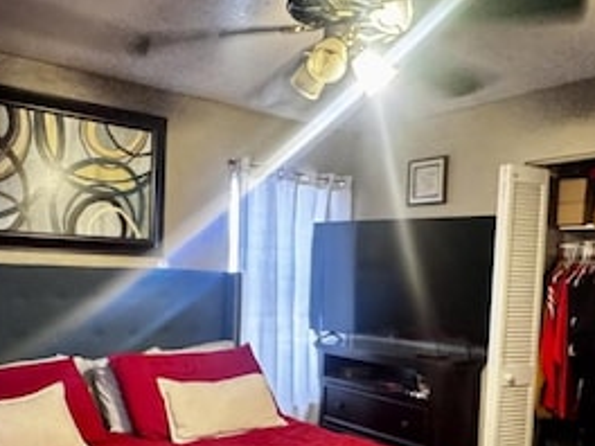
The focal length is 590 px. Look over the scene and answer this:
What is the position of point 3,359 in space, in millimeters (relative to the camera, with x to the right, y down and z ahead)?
(-1399, 649, 2632)

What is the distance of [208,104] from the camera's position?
3.58 m

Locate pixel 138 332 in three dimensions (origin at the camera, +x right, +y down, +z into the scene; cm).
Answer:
(-86, 60, 307)

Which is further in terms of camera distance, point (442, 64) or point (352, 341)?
point (352, 341)

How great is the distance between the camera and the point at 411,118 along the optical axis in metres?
3.99

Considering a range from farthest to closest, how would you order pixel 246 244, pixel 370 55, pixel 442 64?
pixel 246 244 → pixel 442 64 → pixel 370 55

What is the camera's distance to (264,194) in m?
3.73

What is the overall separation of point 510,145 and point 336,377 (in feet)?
5.56

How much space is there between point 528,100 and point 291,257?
160 centimetres

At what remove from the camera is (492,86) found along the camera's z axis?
3.33 m

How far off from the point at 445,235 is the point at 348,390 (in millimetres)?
1114

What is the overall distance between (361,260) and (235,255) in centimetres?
81

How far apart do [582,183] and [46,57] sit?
9.21 ft

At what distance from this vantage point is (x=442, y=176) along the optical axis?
148 inches

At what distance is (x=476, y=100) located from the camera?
358cm

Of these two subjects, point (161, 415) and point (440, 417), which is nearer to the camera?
point (161, 415)

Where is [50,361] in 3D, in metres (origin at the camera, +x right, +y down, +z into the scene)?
(-1.10, 0.62, 2.48)

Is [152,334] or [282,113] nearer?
[152,334]

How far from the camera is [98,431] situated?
7.58ft

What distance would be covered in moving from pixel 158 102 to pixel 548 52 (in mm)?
1931

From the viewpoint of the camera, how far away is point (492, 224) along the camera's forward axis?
3.33 metres

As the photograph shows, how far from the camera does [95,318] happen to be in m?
2.93

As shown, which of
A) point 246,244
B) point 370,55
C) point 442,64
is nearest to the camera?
point 370,55
